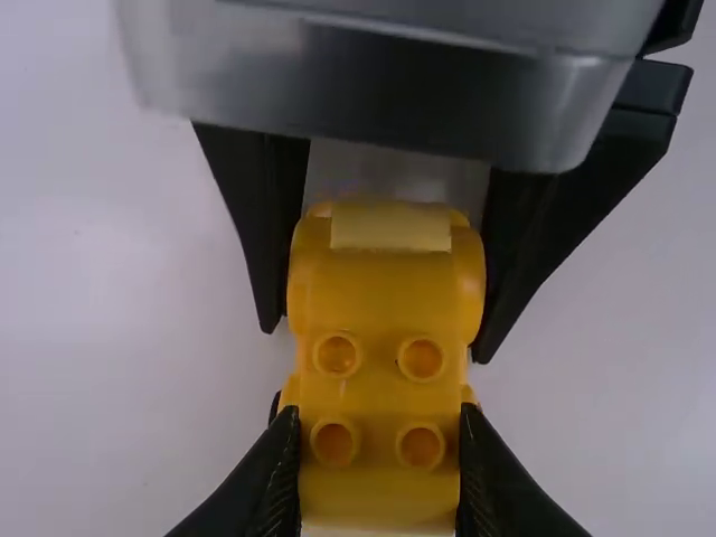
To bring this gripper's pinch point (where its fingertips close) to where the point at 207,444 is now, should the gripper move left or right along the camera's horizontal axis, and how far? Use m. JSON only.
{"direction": "left", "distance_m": 0.054}

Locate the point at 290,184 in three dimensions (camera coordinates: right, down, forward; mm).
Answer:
(-21, -24, 119)

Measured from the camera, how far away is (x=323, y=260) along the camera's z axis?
93 millimetres

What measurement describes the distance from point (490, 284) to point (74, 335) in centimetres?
14.1

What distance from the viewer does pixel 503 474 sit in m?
0.064

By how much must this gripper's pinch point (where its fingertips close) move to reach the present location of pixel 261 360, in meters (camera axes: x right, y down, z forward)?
(-0.037, -0.004, 0.054)

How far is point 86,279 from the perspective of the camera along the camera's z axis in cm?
15.4

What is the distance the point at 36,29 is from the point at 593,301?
0.763 feet

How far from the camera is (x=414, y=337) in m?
0.083

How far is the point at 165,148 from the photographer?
161mm

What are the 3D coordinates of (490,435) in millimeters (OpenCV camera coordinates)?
(22, 29, 76)

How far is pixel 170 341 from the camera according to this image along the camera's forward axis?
0.150 meters

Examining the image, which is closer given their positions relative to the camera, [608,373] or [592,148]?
[592,148]

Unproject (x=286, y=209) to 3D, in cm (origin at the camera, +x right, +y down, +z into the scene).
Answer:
(-2.2, -1.7, 11.7)

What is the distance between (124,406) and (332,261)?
104 millimetres

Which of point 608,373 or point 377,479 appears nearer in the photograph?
point 377,479

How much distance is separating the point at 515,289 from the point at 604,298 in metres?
0.058

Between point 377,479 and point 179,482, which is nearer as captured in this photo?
point 377,479

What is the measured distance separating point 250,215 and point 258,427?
0.077m

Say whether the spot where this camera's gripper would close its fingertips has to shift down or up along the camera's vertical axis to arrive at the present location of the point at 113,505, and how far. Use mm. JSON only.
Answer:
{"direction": "down", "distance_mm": 42}

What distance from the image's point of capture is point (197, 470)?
5.66 inches

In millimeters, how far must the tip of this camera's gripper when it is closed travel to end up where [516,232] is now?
59

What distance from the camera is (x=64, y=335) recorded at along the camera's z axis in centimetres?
15.1

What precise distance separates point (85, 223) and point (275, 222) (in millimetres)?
93

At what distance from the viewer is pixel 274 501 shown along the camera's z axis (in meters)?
0.070
